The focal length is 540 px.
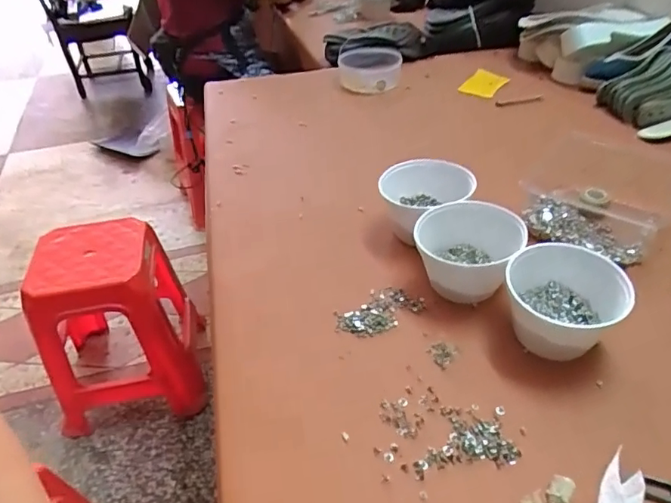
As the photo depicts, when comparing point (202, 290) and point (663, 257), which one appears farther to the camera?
point (202, 290)

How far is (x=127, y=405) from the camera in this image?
1522 mm

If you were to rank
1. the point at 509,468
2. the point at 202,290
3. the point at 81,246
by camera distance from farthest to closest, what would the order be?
the point at 202,290 → the point at 81,246 → the point at 509,468

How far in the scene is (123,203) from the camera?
234.1 centimetres

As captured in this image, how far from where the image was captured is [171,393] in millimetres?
1429

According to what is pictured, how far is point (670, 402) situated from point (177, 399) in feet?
3.855

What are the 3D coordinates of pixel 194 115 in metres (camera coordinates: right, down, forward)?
(-0.442, -0.427, 1.680)

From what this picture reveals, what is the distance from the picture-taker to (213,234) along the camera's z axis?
85.1cm

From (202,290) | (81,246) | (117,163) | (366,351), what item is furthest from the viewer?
(117,163)

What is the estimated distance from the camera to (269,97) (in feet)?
3.703

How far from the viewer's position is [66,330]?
160.2cm

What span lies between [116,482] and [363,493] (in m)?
1.127

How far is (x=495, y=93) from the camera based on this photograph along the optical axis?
3.615 ft

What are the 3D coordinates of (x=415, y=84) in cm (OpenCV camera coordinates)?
(17.0, -35.6, 114.4)

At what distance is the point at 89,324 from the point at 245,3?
109.6 centimetres

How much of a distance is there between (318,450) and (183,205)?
1.828 m

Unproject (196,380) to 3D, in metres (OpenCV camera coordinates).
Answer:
(-0.374, 0.346, 1.439)

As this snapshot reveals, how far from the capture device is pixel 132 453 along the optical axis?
56.29 inches

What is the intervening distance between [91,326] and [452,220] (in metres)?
1.323

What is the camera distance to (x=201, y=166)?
1.892 m

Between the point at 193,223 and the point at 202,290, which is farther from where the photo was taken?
the point at 193,223

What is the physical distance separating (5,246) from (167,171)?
0.716m

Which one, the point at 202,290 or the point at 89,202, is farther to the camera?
the point at 89,202
